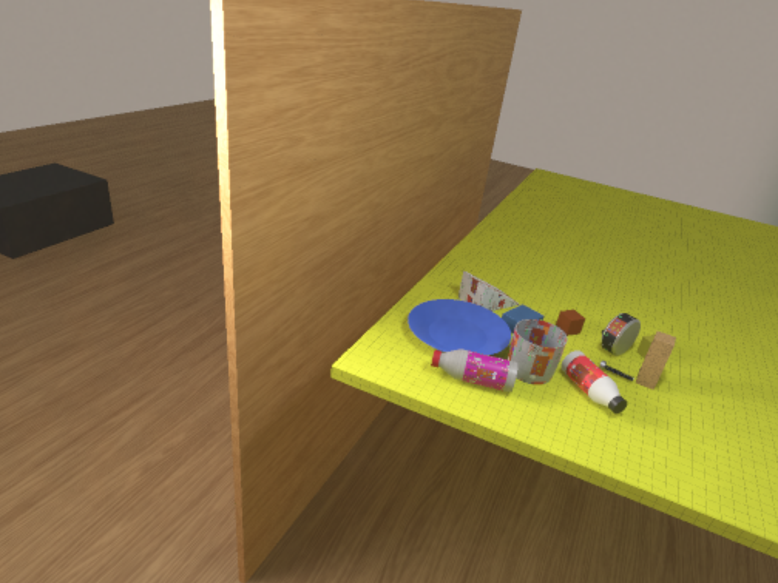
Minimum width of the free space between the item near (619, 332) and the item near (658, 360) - 0.06 m
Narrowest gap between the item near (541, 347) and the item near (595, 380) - 0.01 m
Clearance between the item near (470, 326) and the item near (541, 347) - 0.01 m
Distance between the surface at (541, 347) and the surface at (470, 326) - 0.21 m
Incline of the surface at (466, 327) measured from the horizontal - 2 deg
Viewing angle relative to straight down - 61 deg
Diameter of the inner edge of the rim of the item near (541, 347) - 0.09 m
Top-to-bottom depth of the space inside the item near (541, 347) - 0.08 m
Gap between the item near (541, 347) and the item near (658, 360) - 0.16 m
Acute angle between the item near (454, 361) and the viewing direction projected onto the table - 79 deg
